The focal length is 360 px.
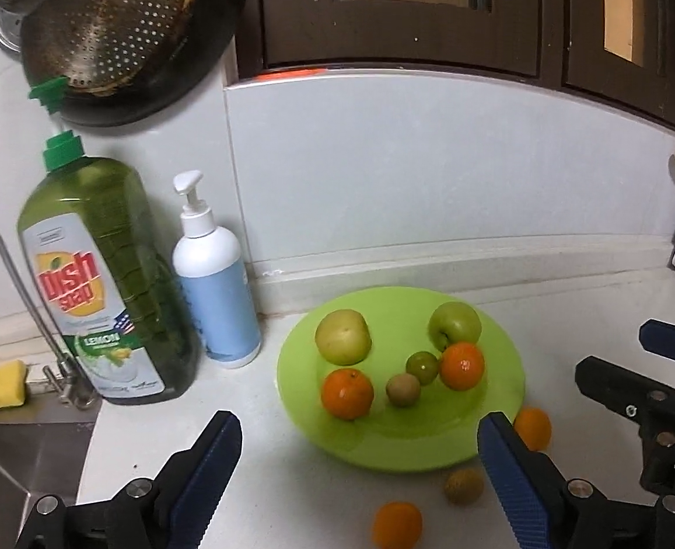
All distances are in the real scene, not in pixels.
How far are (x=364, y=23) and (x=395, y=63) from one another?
60 mm

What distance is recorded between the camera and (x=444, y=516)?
19.7 centimetres

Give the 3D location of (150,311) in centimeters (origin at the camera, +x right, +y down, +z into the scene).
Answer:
(-15.2, 2.6, 26.1)

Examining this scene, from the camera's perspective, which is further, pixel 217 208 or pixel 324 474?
pixel 217 208

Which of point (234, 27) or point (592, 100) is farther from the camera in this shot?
point (592, 100)

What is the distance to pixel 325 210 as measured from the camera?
0.36 metres

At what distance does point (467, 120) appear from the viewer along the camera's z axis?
0.33m

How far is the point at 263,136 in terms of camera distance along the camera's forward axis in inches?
12.38

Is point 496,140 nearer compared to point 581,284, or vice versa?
point 496,140

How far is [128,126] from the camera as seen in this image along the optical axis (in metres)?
0.28

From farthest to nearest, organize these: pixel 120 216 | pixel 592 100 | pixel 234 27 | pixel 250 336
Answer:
pixel 592 100
pixel 250 336
pixel 234 27
pixel 120 216

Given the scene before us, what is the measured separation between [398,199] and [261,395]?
239mm

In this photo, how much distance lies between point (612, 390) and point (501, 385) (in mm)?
178

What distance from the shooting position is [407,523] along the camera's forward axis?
175mm

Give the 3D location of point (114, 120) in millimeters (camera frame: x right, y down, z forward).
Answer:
(-206, -148, 263)

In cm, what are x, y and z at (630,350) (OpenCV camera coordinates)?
(34.5, 7.7, 31.0)

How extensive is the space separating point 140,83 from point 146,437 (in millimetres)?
306

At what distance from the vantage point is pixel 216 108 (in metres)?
0.29

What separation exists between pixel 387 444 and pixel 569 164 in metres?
0.39

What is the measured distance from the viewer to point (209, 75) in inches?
10.78

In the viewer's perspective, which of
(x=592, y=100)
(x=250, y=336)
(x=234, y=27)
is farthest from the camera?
(x=592, y=100)

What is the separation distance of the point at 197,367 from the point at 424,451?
9.29 inches

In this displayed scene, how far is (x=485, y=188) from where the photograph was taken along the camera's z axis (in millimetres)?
373
